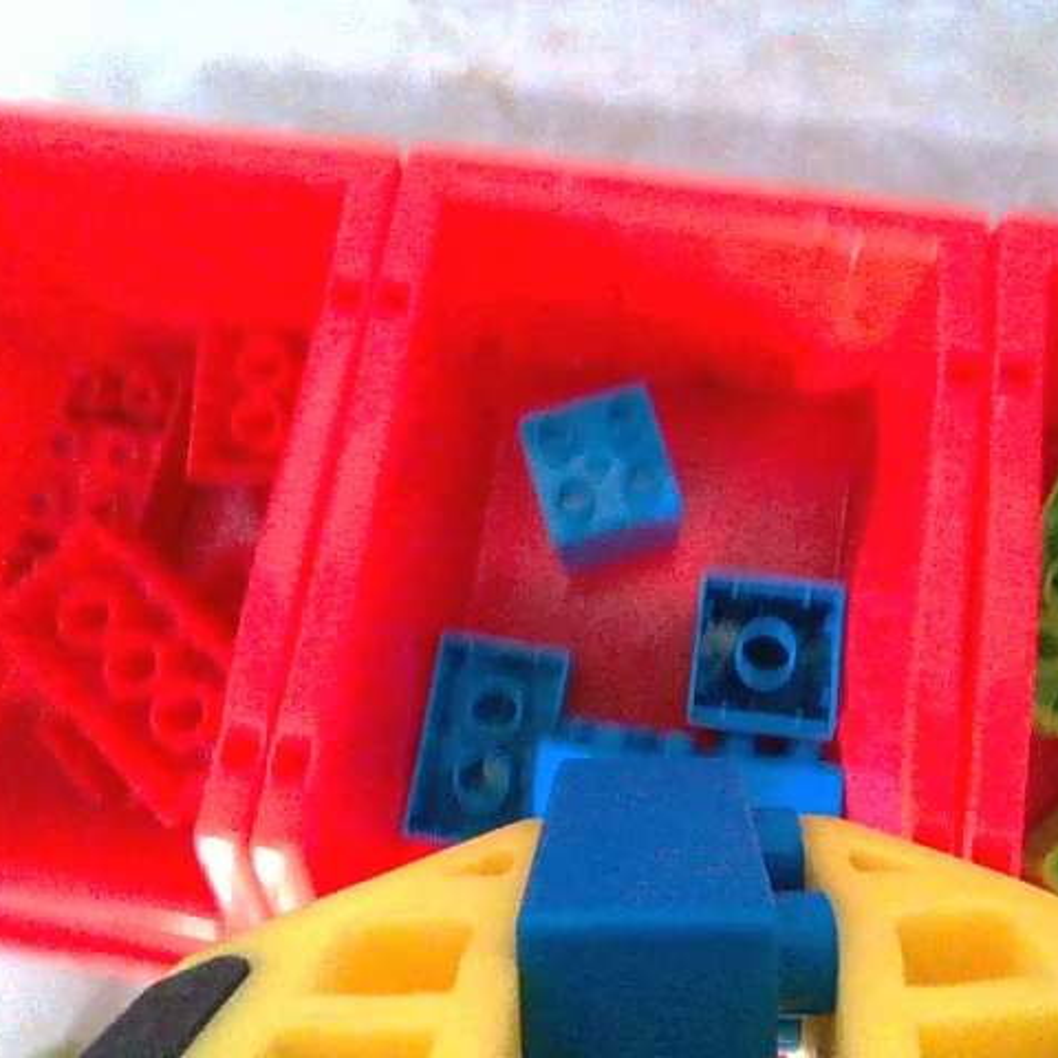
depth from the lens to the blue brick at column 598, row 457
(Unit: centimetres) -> About 20 centimetres
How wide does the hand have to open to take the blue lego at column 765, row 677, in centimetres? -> About 3 centimetres
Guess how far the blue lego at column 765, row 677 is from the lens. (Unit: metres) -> About 0.19 metres
